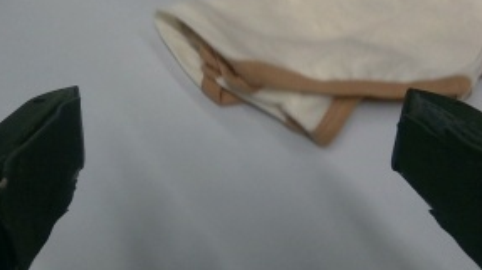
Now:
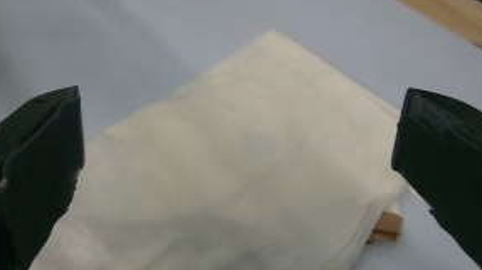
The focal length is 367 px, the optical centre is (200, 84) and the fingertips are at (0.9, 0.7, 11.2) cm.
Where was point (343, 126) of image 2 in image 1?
[448, 1]
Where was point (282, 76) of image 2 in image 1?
out of view
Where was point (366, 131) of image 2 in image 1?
[469, 5]
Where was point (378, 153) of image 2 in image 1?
out of view
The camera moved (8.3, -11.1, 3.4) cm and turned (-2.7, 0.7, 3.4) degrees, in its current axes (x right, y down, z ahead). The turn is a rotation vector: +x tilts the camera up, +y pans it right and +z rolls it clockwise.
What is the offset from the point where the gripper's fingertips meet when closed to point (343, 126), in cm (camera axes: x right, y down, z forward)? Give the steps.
Same point in image 1: (448, 1)
Lens distortion: small
Without the rotation = (448, 1) rotated by (2.7, -0.7, -3.4) degrees = (439, -31)
Shift in y = -31 − 126 = -157 px
Pixels from centre = -31 − 84 = -115 px
Depth = (focal length × move down − pixels from centre × move ahead) ÷ shift = (367 × (-11.1) − (-115) × 3.4) ÷ (-157) = (-4073.7 − (-391)) ÷ (-157) = -3682.7 ÷ (-157) = 23.5 cm
Right of the camera = (x − centre x) × depth ÷ focal length = (343 − 200) × 23.5 ÷ 367 = 9.2 cm
Down from the camera = (y − centre y) × depth ÷ focal length = (126 − 84) × 23.5 ÷ 367 = 2.7 cm
From the fingertips = (right, down, depth) − fingertips = (9.2, 2.7, 23.5) − (0.9, 0.7, 11.2) = (8.3, 2.0, 12.3) cm
Between the fingers? no
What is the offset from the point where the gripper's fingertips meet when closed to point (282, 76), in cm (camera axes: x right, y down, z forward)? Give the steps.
Same point in image 1: out of view, so can't triangulate
Estimated depth ≈ 25.5 cm
Right of the camera = (x − centre x) × depth ÷ focal length = (282 − 200) × 25.5 ÷ 367 = 5.7 cm
Down from the camera = (y − centre y) × depth ÷ focal length = (76 − 84) × 25.5 ÷ 367 = -0.6 cm
From the fingertips = (right, down, depth) − fingertips = (5.7, -0.6, 25.5) − (0.9, 0.7, 11.2) = (4.8, -1.3, 14.3) cm
Between the fingers? no
